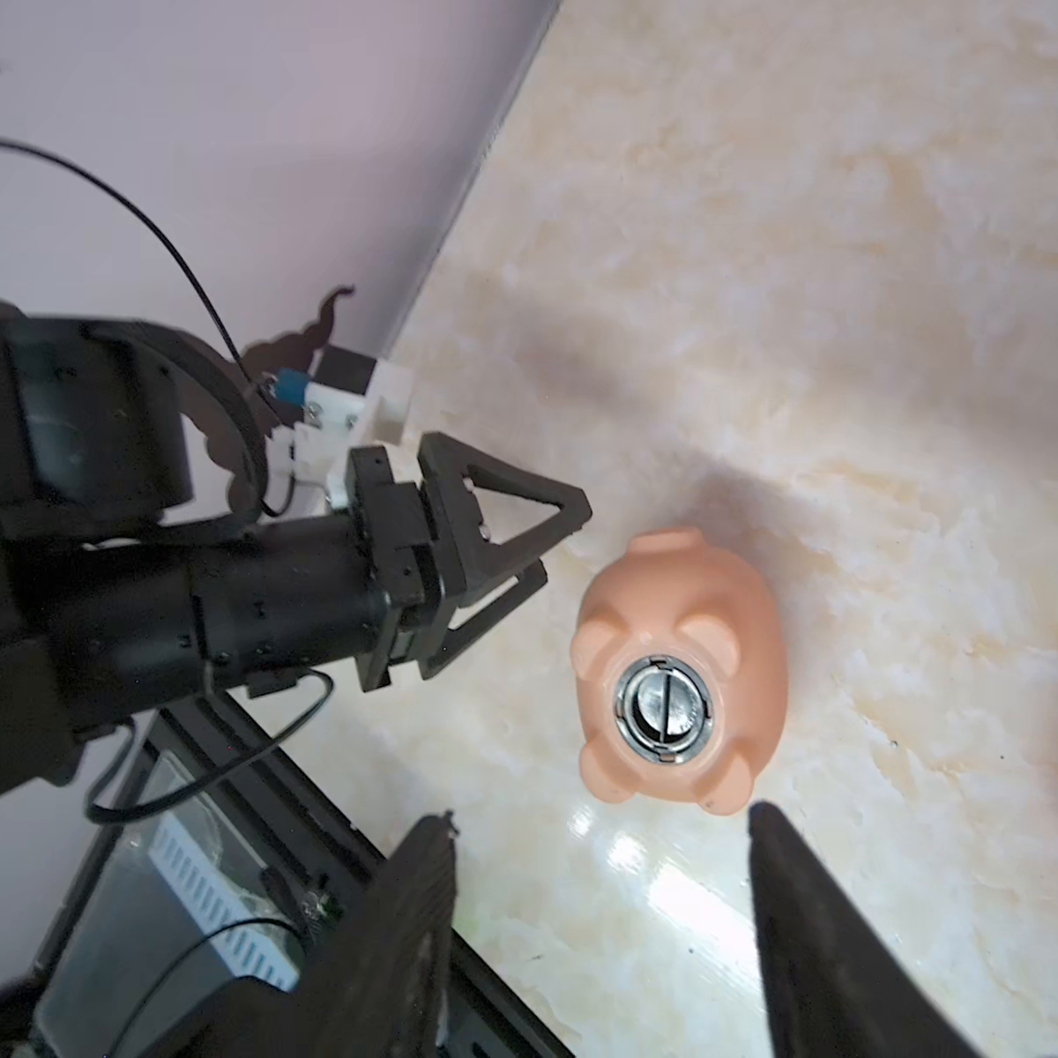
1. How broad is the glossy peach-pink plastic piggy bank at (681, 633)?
Close to 3.7 inches.
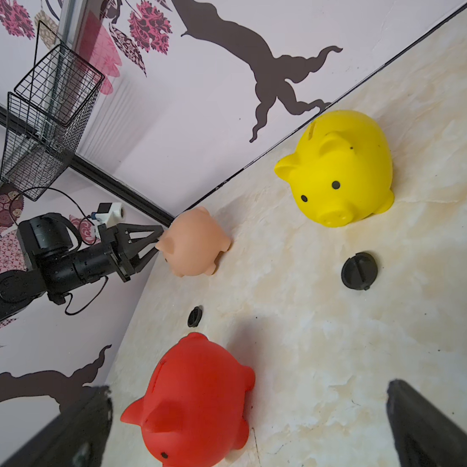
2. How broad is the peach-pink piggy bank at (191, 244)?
Close to 4.3 inches.
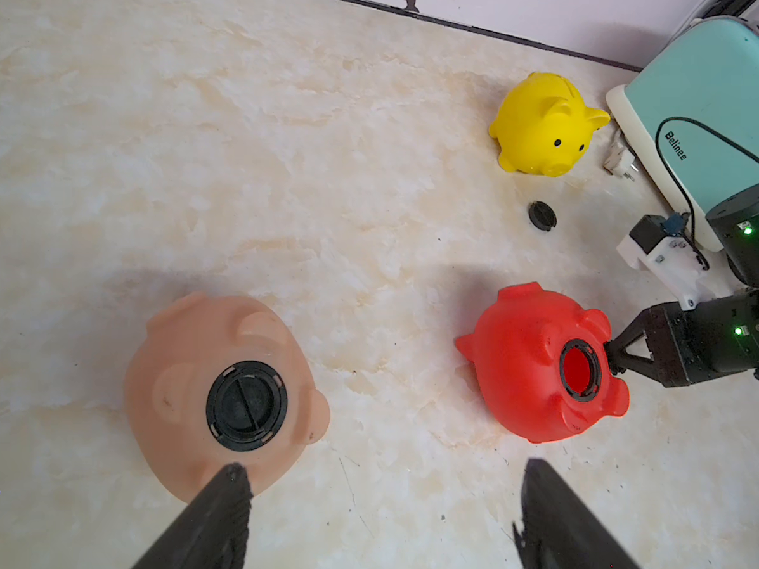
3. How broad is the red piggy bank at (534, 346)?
Close to 4.3 inches.
